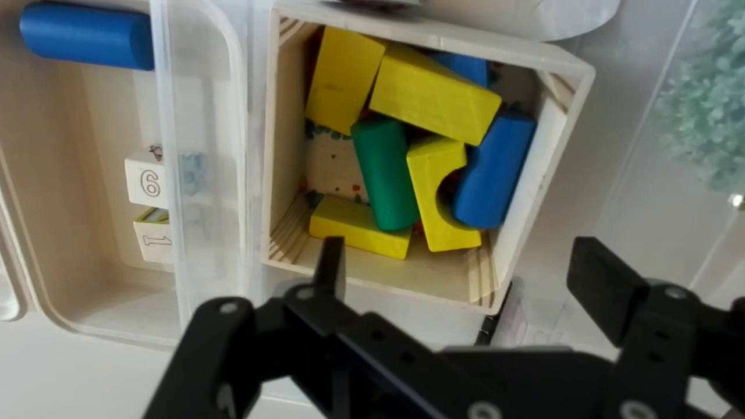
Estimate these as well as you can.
Which way the green cylinder @ (385, 175) moves to reach the round blue rod @ (88, 35), left or right in the image: left.
The green cylinder @ (385, 175) is the target; the vertical direction the round blue rod @ (88, 35) needs to travel in the image is down.
